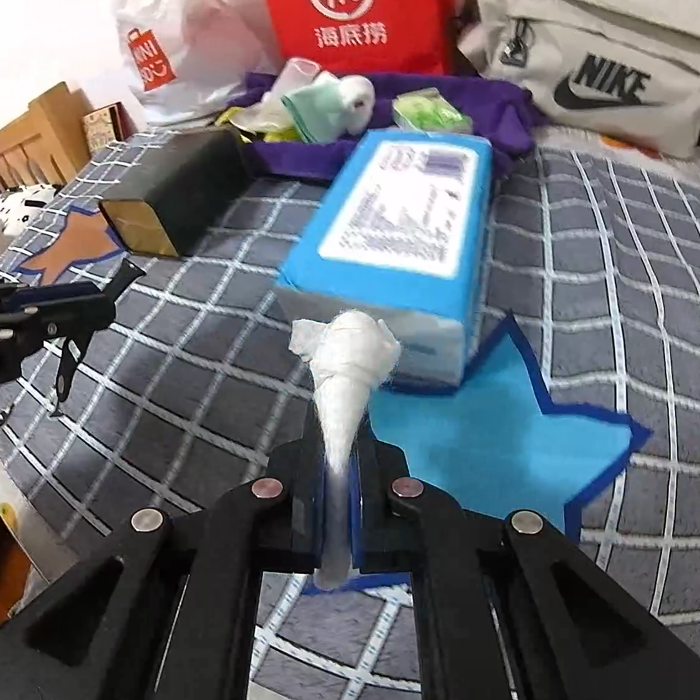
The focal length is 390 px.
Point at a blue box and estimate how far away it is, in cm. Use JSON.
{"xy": [393, 242], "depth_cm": 17.4}
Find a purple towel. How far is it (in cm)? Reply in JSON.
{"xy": [501, 110], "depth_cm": 32.0}
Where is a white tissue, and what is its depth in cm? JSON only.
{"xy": [351, 355], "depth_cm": 11.8}
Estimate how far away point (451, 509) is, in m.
0.07
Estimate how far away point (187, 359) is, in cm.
22.3
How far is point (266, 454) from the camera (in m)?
0.18
